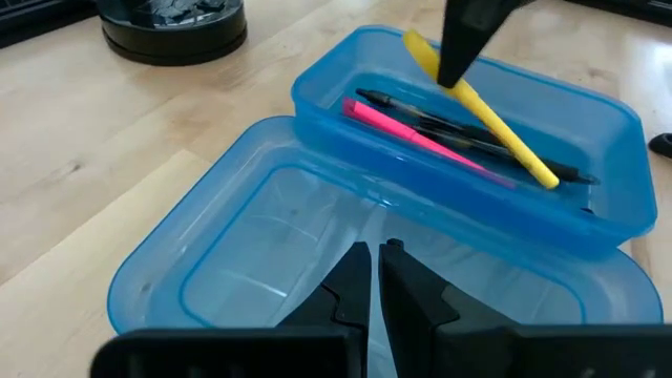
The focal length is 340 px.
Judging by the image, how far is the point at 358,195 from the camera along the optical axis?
219 millimetres

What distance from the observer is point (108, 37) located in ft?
1.017

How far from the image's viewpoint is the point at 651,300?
18.5 cm

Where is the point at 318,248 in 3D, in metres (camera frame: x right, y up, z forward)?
(-0.011, -0.031, 0.194)

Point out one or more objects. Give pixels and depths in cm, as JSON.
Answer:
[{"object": "yellow pen", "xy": [485, 111], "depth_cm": 21.4}, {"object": "pink pen", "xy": [404, 128], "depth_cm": 24.9}]

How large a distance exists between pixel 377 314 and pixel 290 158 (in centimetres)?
11.4

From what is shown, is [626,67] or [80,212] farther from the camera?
[626,67]

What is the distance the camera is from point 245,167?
0.678ft

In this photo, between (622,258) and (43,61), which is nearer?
(622,258)

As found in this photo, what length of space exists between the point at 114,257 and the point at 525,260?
228 millimetres

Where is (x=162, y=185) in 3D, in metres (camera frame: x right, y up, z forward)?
(-0.113, 0.005, 0.216)

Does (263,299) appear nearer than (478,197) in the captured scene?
Yes

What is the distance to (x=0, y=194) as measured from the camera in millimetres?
200

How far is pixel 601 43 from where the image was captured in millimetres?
435

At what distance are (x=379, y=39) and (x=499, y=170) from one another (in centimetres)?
15.4

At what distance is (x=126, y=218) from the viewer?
0.197 meters

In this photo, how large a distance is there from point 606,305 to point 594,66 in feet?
1.079

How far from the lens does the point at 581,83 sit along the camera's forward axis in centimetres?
35.8
